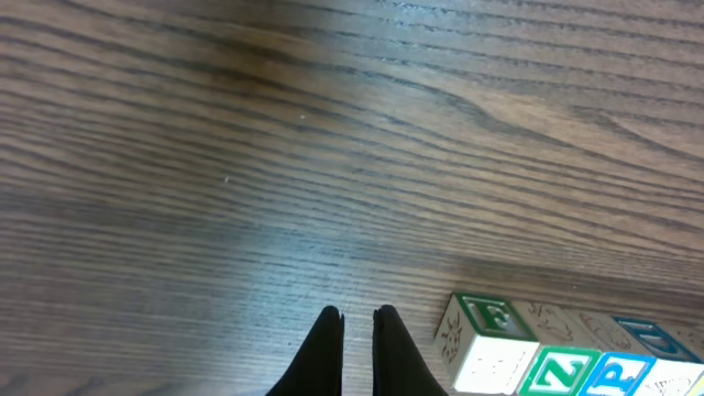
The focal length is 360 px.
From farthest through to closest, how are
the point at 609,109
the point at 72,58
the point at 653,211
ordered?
1. the point at 653,211
2. the point at 609,109
3. the point at 72,58

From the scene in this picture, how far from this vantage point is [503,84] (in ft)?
0.443

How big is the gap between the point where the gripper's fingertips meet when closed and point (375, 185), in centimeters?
6.4

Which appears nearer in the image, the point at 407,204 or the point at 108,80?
the point at 108,80

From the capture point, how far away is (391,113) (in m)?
0.135

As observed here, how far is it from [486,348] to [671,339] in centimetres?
11.2

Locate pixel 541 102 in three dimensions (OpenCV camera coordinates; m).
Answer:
(0.074, -0.038, 0.140)

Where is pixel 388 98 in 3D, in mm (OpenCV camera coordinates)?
(13, -37, 133)

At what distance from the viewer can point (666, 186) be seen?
161mm

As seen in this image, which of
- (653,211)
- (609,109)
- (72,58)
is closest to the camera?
(72,58)

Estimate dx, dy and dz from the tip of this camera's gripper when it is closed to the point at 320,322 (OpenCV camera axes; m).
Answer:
(-0.007, -0.005, -0.014)

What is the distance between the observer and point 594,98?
141 mm

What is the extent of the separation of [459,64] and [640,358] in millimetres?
153

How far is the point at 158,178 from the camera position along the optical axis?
134 mm

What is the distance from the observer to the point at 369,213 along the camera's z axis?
15.0cm

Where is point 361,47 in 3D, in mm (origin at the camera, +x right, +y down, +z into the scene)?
(3, -53, 125)

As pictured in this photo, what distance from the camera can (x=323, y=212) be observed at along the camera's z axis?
5.79 inches

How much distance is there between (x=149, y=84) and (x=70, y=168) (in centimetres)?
4.4

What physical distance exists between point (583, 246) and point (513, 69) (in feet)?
0.308

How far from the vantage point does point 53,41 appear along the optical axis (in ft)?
0.373

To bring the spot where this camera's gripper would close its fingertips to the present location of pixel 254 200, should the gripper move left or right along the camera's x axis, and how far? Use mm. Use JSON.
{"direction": "left", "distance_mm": 38}

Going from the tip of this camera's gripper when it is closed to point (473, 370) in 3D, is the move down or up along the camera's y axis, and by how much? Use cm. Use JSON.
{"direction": "down", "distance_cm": 3.9}

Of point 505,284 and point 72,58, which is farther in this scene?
point 505,284

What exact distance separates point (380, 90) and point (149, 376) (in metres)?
0.169

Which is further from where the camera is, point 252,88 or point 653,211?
point 653,211

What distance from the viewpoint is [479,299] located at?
169 millimetres

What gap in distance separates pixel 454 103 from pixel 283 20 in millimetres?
69
